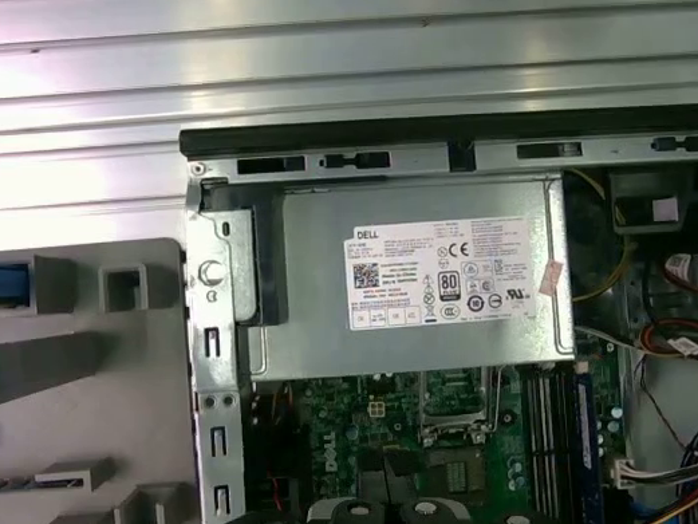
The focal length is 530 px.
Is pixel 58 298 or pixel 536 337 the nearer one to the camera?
pixel 536 337

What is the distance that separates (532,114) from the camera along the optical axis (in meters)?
0.212

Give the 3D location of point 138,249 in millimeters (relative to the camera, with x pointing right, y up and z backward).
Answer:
(-147, 8, -371)

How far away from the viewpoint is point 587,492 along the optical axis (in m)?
0.337

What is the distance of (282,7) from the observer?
15.33 inches

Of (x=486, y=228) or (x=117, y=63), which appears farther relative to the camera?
(x=117, y=63)

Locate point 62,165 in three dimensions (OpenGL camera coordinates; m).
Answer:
(-0.206, 0.069, -0.380)

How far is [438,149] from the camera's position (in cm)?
21.4

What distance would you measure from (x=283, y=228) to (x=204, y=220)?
3.2cm

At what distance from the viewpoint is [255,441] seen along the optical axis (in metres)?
0.223

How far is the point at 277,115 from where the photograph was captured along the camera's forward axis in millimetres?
385

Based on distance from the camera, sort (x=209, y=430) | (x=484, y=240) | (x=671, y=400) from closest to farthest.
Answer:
(x=209, y=430) < (x=484, y=240) < (x=671, y=400)

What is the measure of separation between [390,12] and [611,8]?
0.165 m

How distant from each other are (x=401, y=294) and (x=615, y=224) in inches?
3.89

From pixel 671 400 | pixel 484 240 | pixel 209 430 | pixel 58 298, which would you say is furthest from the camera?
pixel 671 400

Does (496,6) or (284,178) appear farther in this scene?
(496,6)

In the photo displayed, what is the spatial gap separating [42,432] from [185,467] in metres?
0.101

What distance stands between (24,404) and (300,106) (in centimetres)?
28.2

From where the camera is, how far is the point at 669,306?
339 millimetres

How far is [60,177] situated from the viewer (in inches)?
14.93

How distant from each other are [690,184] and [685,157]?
19 mm

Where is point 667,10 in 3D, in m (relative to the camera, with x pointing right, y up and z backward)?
(0.238, 0.188, -0.395)

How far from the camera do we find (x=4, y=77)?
15.08 inches
